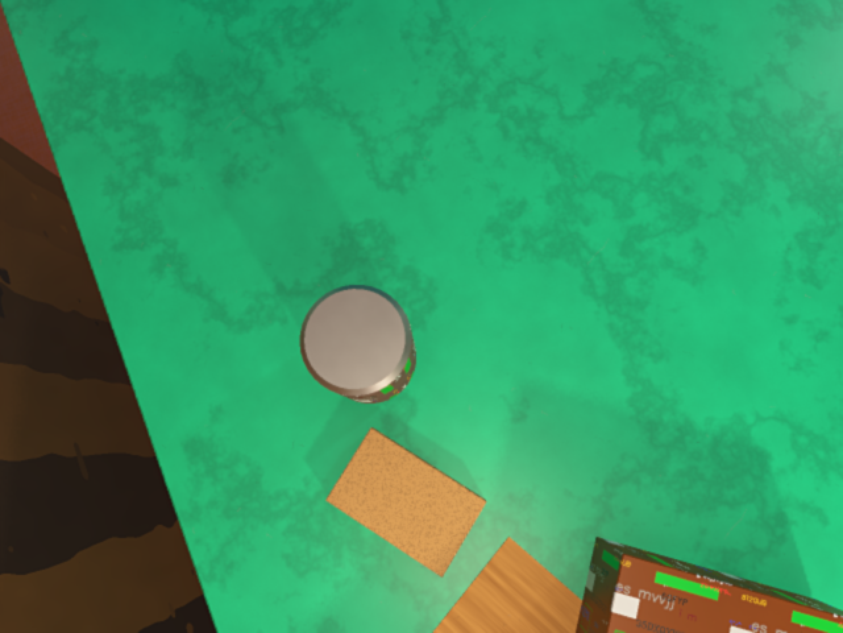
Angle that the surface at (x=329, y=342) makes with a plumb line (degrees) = 90
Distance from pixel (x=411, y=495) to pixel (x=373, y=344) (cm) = 13.8
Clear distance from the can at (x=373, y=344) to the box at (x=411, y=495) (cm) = 1.9
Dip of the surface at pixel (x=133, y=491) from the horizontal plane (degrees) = 90
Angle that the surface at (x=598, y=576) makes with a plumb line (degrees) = 0
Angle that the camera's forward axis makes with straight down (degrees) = 11
